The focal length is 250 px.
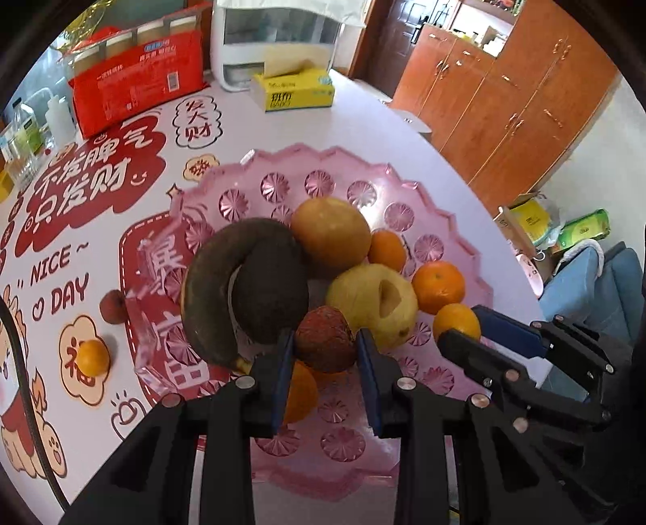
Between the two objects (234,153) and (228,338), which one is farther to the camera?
(234,153)

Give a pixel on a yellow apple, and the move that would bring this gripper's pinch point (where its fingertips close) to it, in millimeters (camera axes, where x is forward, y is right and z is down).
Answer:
[372, 299], offset (35, 34, -18)

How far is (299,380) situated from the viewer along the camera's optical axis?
13.3 centimetres

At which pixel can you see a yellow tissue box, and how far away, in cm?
[294, 91], 33.7 cm

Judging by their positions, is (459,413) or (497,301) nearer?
(459,413)

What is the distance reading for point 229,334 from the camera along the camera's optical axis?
150 millimetres

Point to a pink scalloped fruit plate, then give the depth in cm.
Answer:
(323, 181), 23.0 cm

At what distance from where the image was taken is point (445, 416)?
0.206 ft

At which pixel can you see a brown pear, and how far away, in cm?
(331, 238), 17.9 cm

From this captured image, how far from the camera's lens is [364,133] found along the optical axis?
0.376 metres

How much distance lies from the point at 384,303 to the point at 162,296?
153mm

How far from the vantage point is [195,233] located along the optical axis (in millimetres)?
175

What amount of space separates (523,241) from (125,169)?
5.335ft

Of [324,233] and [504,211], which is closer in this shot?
[324,233]

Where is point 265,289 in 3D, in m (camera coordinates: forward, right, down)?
(0.159, -0.037, 0.010)

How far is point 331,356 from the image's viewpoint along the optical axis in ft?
0.353

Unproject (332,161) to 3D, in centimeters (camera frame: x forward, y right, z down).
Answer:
(22.4, 1.0, -10.9)

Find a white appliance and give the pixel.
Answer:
[279, 36]

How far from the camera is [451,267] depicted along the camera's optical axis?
181mm

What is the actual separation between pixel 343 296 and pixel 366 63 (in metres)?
3.414

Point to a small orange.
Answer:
(93, 357)

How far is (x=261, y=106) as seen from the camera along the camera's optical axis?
35.9 centimetres

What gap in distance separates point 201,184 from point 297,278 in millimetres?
111
